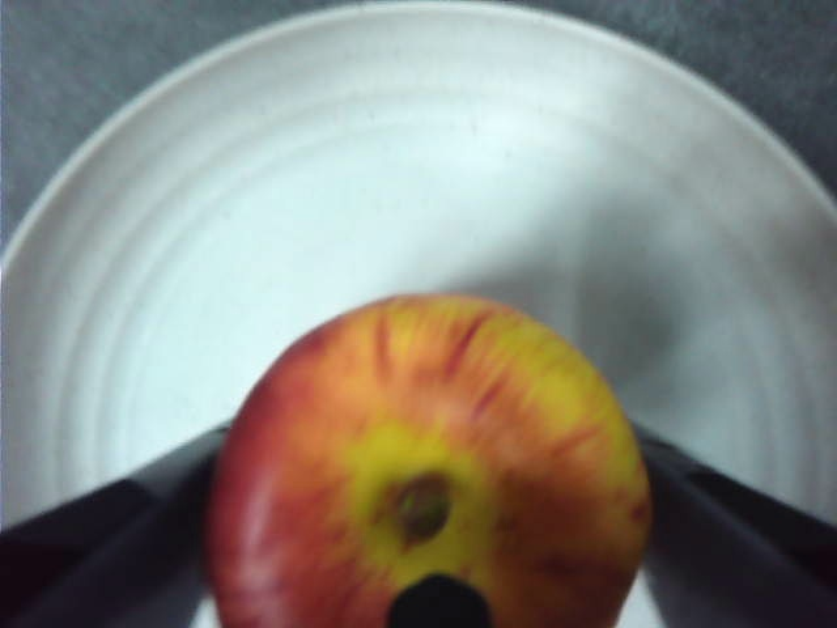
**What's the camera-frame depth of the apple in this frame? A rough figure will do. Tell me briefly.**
I'd estimate 8 centimetres.

